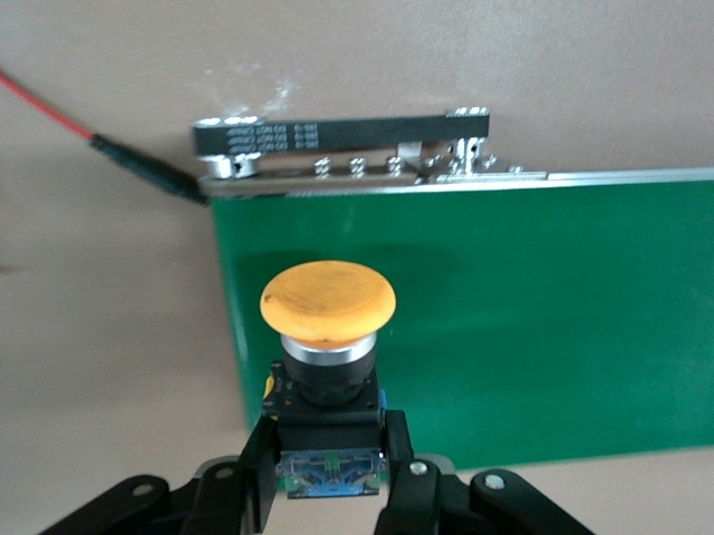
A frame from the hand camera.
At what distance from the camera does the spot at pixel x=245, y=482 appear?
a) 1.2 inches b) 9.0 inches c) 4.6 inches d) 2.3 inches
c)
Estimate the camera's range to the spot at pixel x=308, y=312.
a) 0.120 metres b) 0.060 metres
a)
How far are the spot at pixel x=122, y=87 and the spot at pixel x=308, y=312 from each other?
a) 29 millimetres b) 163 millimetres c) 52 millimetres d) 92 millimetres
b)
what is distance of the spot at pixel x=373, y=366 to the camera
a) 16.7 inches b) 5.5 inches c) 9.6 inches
b)
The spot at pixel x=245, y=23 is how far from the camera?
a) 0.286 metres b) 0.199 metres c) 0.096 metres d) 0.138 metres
b)
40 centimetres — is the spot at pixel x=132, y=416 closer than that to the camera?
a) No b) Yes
b)
